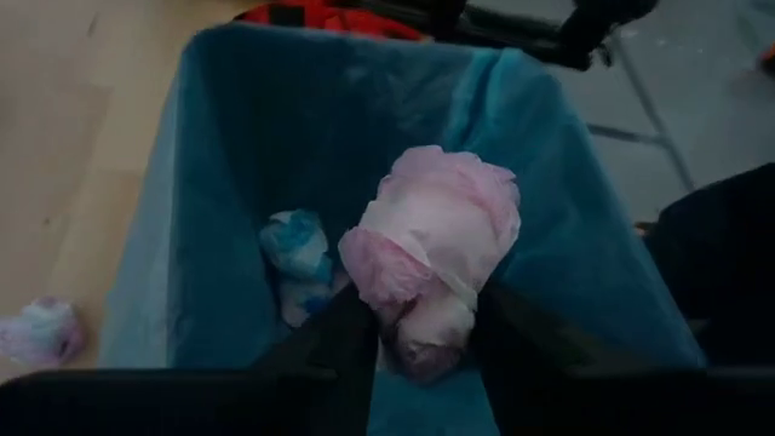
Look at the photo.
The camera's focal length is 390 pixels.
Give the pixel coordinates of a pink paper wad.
(430, 273)
